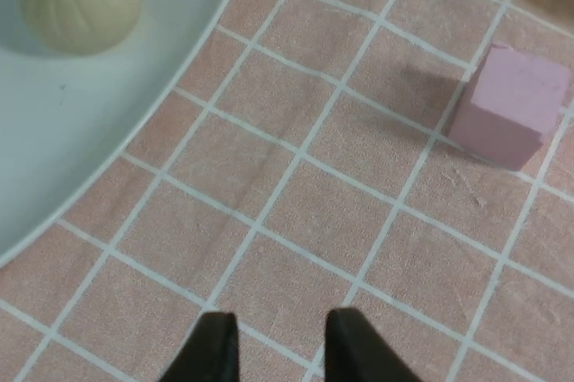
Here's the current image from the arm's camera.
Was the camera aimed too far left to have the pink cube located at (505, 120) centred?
yes
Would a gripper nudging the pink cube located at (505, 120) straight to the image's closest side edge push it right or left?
right
